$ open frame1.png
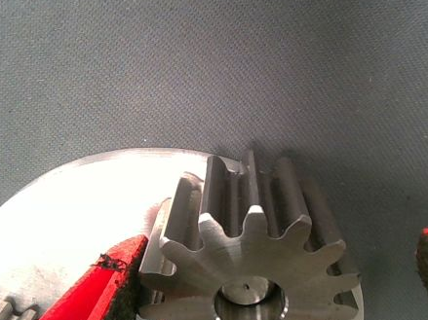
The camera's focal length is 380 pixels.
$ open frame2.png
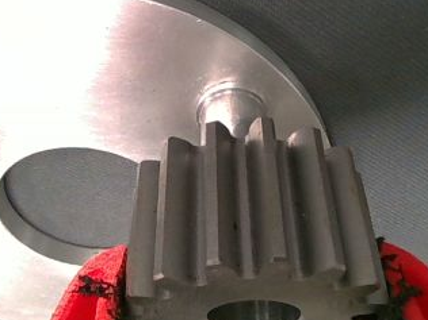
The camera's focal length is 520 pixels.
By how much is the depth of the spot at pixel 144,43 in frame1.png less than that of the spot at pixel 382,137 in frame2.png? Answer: 3.7 cm.
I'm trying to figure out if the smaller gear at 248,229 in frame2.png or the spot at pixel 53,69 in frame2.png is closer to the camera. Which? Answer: The smaller gear at 248,229 in frame2.png.
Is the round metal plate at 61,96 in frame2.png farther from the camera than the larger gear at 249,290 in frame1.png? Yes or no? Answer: Yes.
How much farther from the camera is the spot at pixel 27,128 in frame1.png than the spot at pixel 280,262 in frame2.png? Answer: 3.6 cm.
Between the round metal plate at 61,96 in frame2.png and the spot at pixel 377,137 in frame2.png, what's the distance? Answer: About 8.0 cm.
